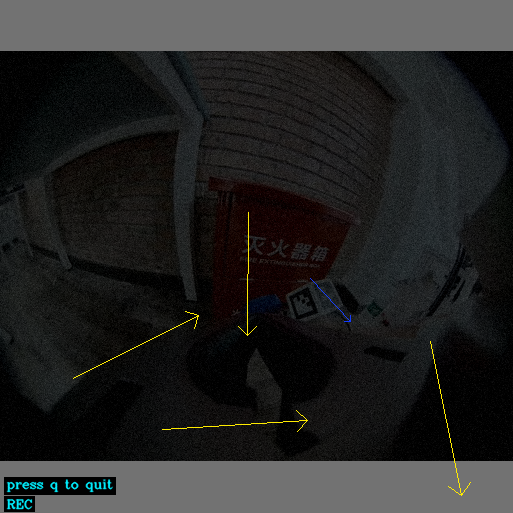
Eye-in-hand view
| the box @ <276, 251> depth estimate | 11 inches |
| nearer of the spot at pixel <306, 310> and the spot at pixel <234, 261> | The spot at pixel <306, 310> |
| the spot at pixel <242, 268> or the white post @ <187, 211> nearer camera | The spot at pixel <242, 268> |
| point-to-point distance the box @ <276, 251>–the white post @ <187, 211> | 12 inches |
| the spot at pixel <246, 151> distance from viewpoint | 13 inches |
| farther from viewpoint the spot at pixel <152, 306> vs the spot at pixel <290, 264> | The spot at pixel <152, 306> |
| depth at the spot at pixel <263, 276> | 12 inches |
